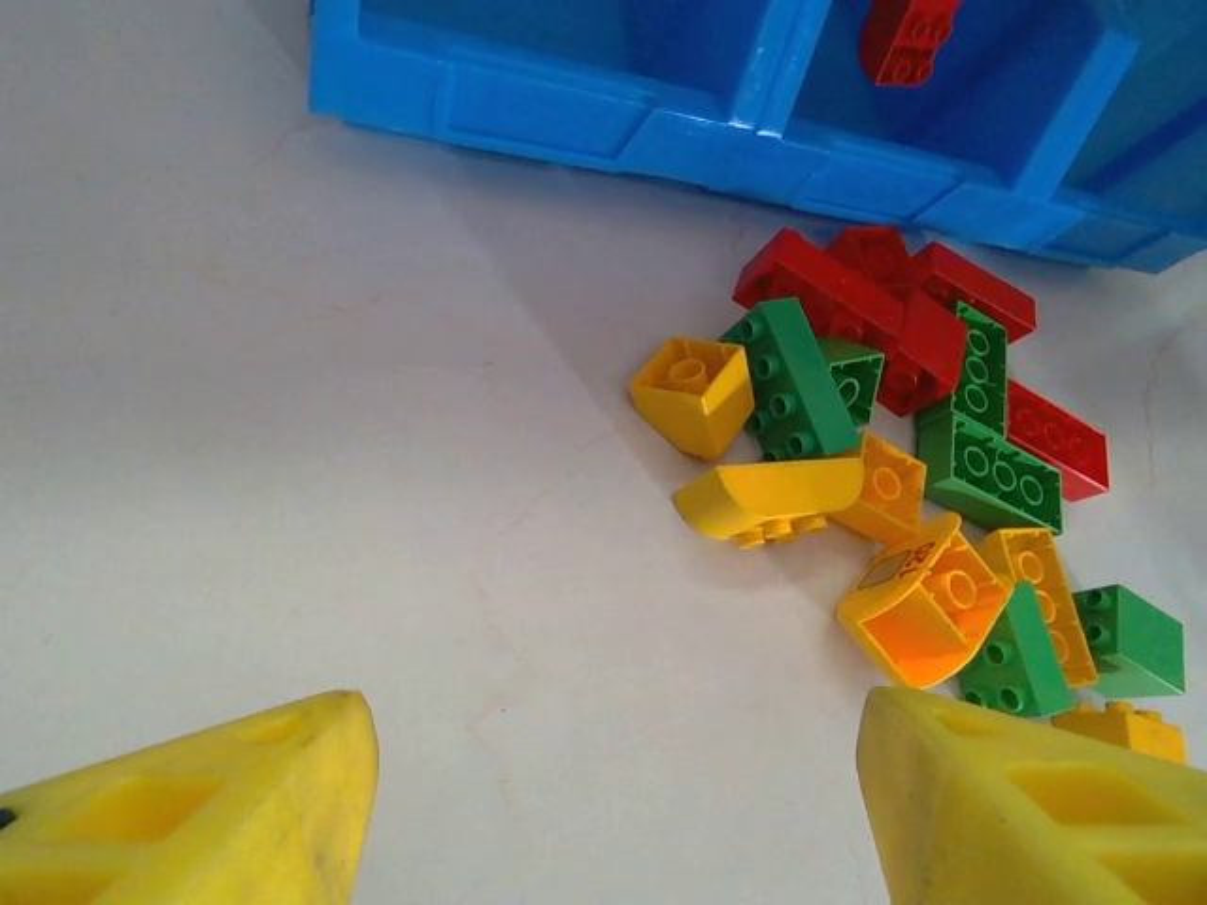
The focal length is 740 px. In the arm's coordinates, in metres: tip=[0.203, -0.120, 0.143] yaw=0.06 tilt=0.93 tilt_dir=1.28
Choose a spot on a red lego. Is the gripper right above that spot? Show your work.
Red lego: at (1041, 425)
Spot straight below the gripper: (418, 752)
Gap right in the image ≈ 0.267 m
Gap up in the image ≈ 0.138 m
Image right, in the arm's axes = (cos(yaw), sin(yaw)) = (cos(0.06), sin(0.06)) = (0.998, 0.060)
Image up, in the arm's axes = (-sin(yaw), cos(yaw)) = (-0.060, 0.998)
Move = gap right × image right + gap up × image up = 0.267 × (0.998, 0.060) + 0.138 × (-0.060, 0.998) = (0.258, 0.154) m
Target = tip + move = (0.203, -0.120) + (0.258, 0.154) = (0.461, 0.034) m
Distance to move = √(0.258² + 0.154²) = 0.300 m
Lined up (within 0.02 m)? 0.300 ≥ 0.02, so no
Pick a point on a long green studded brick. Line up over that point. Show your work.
Long green studded brick: at (798, 423)
Spot straight below the gripper: (418, 752)
Gap right in the image ≈ 0.122 m
Gap up in the image ≈ 0.111 m
Image right, in the arm's axes = (cos(yaw), sin(yaw)) = (cos(0.06), sin(0.06)) = (0.998, 0.060)
Image up, in the arm's axes = (-sin(yaw), cos(yaw)) = (-0.060, 0.998)
Move = gap right × image right + gap up × image up = 0.122 × (0.998, 0.060) + 0.111 × (-0.060, 0.998) = (0.115, 0.118) m
Target = tip + move = (0.203, -0.120) + (0.115, 0.118) = (0.318, -0.002) m
Distance to move = √(0.115² + 0.118²) = 0.165 m
Lined up to begin with (within 0.02 m)? 0.165 ≥ 0.02, so no
